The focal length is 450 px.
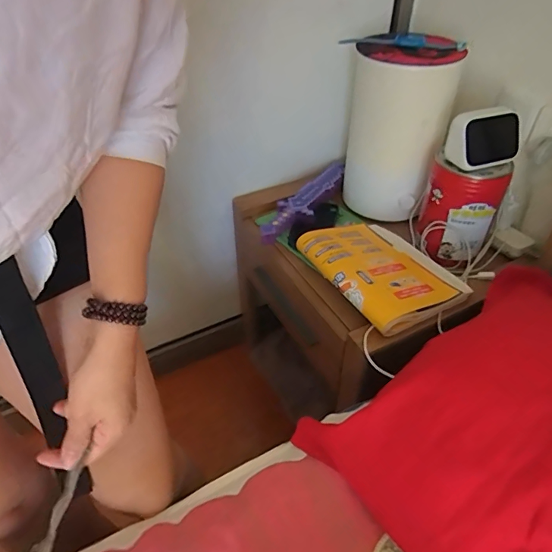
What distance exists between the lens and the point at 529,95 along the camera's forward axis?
0.793m

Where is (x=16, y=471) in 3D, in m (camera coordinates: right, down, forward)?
(-0.309, 0.233, 0.528)

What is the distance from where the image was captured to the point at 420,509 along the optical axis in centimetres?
46.9

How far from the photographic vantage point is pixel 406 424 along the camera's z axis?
1.689ft

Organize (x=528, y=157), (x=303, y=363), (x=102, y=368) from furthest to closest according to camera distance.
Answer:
(x=303, y=363), (x=528, y=157), (x=102, y=368)

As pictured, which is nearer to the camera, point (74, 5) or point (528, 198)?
point (74, 5)

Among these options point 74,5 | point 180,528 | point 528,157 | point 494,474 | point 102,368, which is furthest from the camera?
point 528,157

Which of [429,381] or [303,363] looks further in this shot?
[303,363]

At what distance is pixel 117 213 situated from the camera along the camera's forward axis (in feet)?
1.250

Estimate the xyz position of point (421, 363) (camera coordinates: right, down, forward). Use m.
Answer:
(0.188, 0.113, 0.575)

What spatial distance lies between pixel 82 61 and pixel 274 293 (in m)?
0.675

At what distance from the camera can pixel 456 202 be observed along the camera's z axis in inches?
29.79

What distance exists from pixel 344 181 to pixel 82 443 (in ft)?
2.540

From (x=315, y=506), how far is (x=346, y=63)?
0.755m

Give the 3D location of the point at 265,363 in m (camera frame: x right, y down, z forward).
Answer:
(-0.028, 0.230, 1.166)

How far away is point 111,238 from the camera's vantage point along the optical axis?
0.382 meters

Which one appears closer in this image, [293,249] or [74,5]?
[74,5]

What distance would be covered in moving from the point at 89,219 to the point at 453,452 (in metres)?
0.430

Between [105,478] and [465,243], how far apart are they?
2.190 feet

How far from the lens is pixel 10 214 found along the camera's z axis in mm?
279

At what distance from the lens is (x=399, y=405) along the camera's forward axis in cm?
53.9

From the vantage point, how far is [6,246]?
0.961 feet
